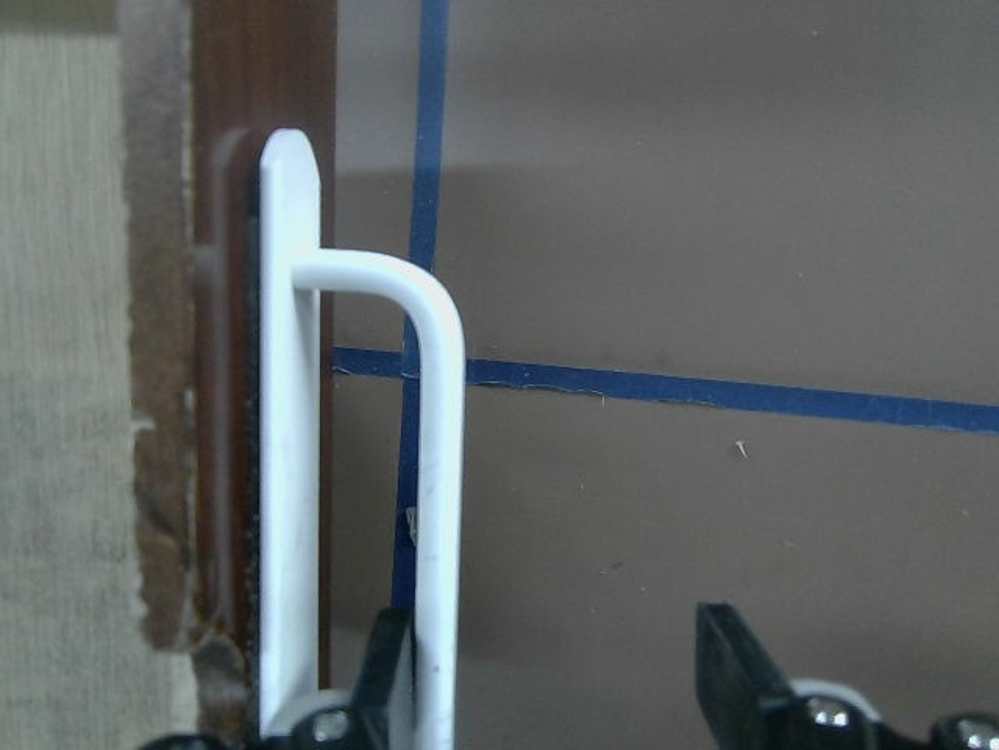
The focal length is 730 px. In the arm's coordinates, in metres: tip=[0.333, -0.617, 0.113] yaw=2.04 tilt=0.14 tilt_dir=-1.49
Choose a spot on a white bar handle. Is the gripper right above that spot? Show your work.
White bar handle: at (297, 269)
Spot straight below the gripper: (576, 515)
Offset right in the image ≈ -0.042 m
Offset up in the image ≈ 0.080 m
Image right, in the arm's axes = (cos(yaw), sin(yaw)) = (cos(2.04), sin(2.04)) = (-0.452, 0.892)
Image up, in the arm's axes = (-sin(yaw), cos(yaw)) = (-0.892, -0.452)
Move = offset right × image right + offset up × image up = -0.042 × (-0.452, 0.892) + 0.080 × (-0.892, -0.452) = (-0.052, -0.074) m
New position = tip + move = (0.333, -0.617) + (-0.052, -0.074) = (0.281, -0.691) m
Length of the move = √((-0.052)² + (-0.074)²) = 0.090 m
Lined up (within 0.02 m)? 0.090 ≥ 0.02, so no
